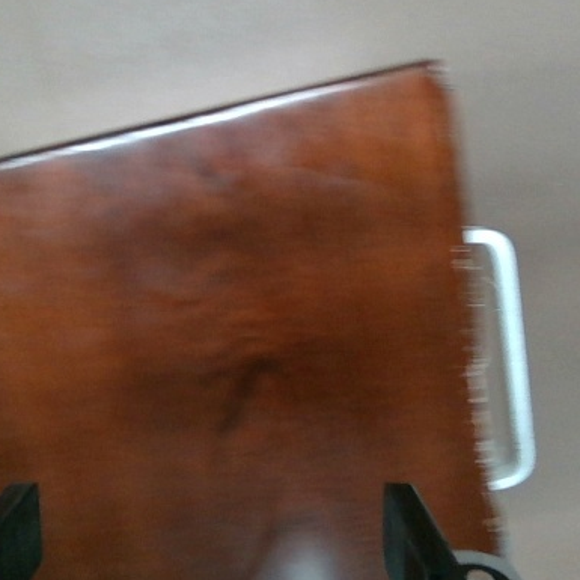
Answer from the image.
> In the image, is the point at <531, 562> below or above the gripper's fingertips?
below
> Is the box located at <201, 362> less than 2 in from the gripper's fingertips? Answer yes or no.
no
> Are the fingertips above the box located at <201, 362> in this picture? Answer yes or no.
no
